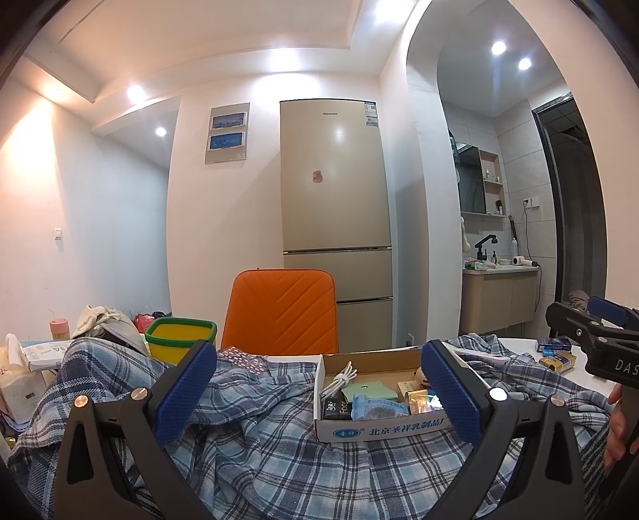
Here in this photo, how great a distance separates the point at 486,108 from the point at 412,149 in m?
1.340

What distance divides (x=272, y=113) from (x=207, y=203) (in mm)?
846

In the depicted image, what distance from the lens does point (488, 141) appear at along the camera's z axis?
1683 millimetres

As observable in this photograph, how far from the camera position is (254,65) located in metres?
1.420

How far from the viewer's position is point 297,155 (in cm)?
110.4

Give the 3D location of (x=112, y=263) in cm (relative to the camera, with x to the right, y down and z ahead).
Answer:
(-241.3, -7.7, 210.0)

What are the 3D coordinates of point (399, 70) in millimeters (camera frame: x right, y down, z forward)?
(558, -1385, 1218)

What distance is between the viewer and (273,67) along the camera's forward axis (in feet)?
4.841

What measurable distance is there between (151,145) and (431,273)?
3316 mm

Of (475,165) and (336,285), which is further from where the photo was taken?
(475,165)

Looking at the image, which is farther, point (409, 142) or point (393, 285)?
point (393, 285)

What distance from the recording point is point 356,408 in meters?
0.251

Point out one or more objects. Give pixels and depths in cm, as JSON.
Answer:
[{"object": "fridge", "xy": [335, 207], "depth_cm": 113.5}, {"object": "orange chair", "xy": [281, 311], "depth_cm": 72.6}, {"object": "shallow cardboard box", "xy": [383, 427], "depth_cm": 23.8}, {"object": "blue plaid cloth", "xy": [258, 452], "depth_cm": 20.5}]

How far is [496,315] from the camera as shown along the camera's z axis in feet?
4.325

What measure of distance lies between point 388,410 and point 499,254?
7.025ft

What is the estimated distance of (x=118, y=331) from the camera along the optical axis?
33.0 centimetres

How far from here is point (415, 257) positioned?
143.6cm

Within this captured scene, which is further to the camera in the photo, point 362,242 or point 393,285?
point 393,285
